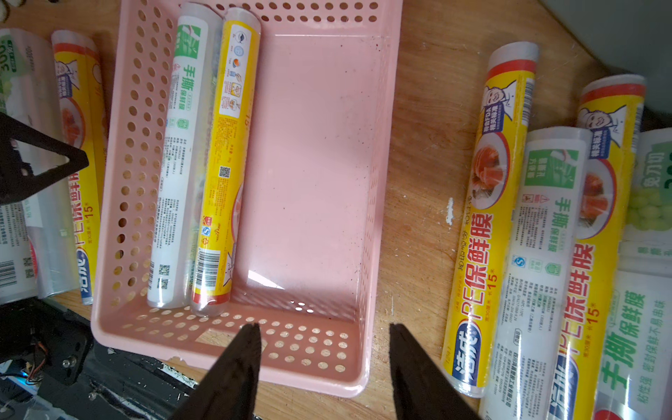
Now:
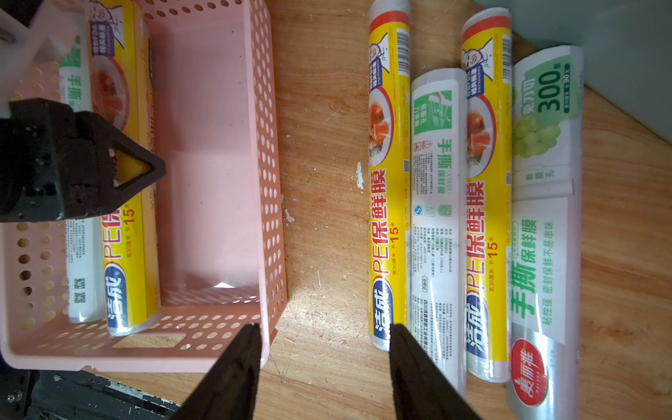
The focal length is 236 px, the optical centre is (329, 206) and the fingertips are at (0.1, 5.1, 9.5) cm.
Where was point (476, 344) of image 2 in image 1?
[558, 405]
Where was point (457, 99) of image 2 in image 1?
[583, 161]
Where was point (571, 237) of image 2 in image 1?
out of view
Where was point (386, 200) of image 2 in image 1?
[489, 246]
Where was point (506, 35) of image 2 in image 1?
[641, 104]
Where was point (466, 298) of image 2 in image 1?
[557, 358]
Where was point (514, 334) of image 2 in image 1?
[599, 403]
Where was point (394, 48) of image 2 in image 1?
[521, 97]
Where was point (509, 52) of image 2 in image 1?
[640, 121]
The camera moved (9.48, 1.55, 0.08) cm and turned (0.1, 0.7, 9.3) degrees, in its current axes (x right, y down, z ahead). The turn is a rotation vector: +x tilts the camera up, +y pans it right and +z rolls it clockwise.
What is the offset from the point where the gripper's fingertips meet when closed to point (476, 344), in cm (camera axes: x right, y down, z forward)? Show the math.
In image 1: (558, 405)
Lens distortion: small
With the camera's turn undone = (558, 405) rotated by (-0.1, -0.7, -9.3) degrees = (581, 364)
Parallax in x = 581 - 476 = 105 px
Pixels from centre = 581 - 329 = 252 px
Depth = (focal length * move right - pixels from centre * move ahead) / parallax = (236 * 9.48 - 252 * 0.08) / 105 = (2237.28 - 20.16) / 105 = 2217.12 / 105 = 21.1 cm
Right of the camera ~ 13.2 cm
Down from the camera ~ 11.5 cm
From the fingertips = (right, down, depth) - fingertips = (13.2, 11.5, 21.1) - (0.1, 5.1, 9.5) = (13.1, 6.4, 11.6) cm
Between the fingers? no
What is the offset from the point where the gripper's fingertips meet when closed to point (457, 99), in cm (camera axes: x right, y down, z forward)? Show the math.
In image 1: (583, 161)
Lens distortion: small
With the camera's turn undone = (583, 161) rotated by (-0.1, -0.7, -9.3) degrees = (566, 122)
Parallax in x = 566 - 457 = 109 px
Pixels from centre = 566 - 329 = 237 px
Depth = (focal length * move right - pixels from centre * move ahead) / parallax = (236 * 9.48 - 237 * 0.08) / 109 = (2237.28 - 18.96) / 109 = 2218.32 / 109 = 20.4 cm
Right of the camera ~ 11.1 cm
Down from the camera ~ -8.6 cm
From the fingertips = (right, down, depth) - fingertips = (11.1, -8.6, 20.4) - (0.1, 5.1, 9.5) = (11.0, -13.7, 10.9) cm
Between the fingers? no
